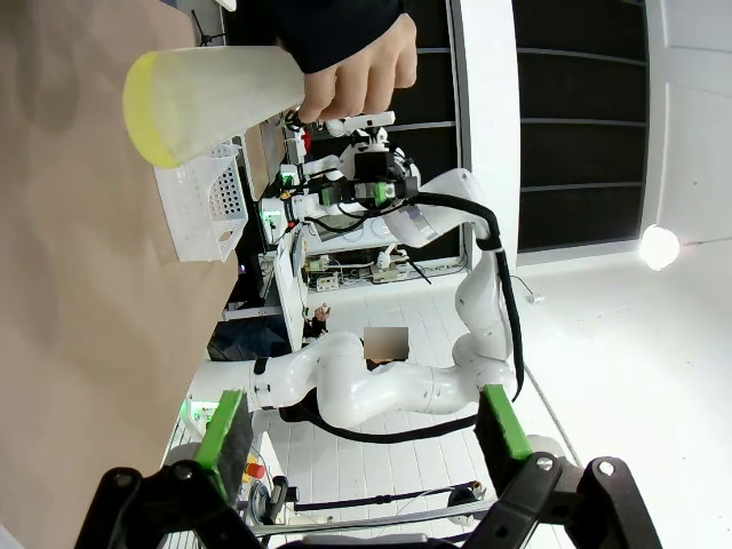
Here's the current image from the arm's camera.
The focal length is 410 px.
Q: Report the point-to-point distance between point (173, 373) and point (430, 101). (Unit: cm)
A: About 398 cm.
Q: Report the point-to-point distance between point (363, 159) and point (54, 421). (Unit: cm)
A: About 53 cm.
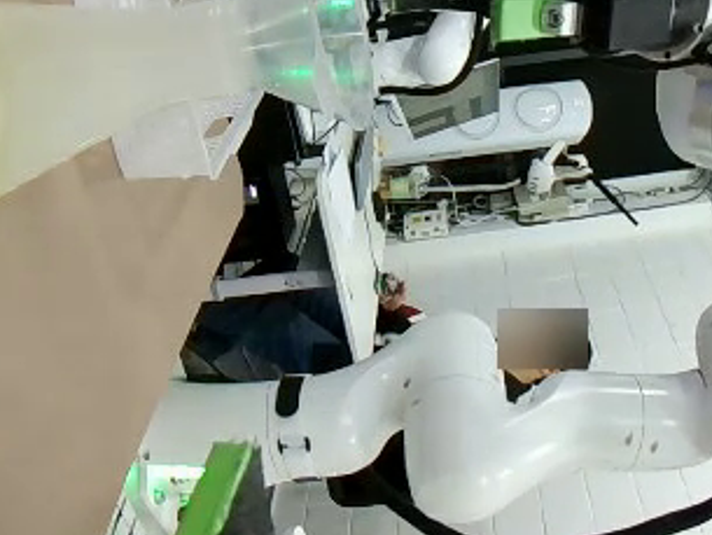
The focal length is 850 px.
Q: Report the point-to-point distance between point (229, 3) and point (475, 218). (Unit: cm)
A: About 441 cm.
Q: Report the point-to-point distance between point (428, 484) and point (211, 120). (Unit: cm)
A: About 39 cm.
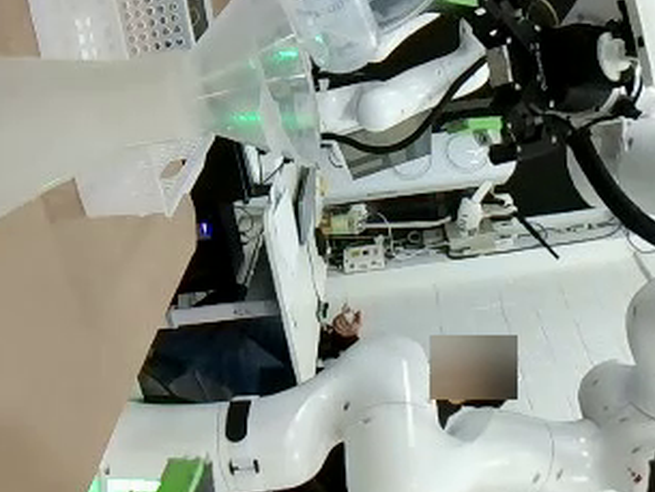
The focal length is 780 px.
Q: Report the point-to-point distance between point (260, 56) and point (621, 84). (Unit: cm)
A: About 35 cm.
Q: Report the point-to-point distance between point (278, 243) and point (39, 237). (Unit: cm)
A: About 148 cm.
